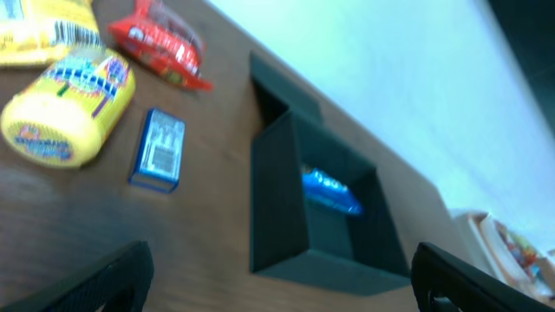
**How is the lid positioned relative to the gripper's fingertips? Answer with x, y, z in inches, where the camera axes are x right, y down, z forward.**
(-5.6, -1.9, 3.1)

**Give the coordinates of the blue packet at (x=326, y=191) relative to where the fingertips meet when the gripper is closed, in inches, camera axes x right, y down, z forward.**
(2.6, 0.6, 11.9)

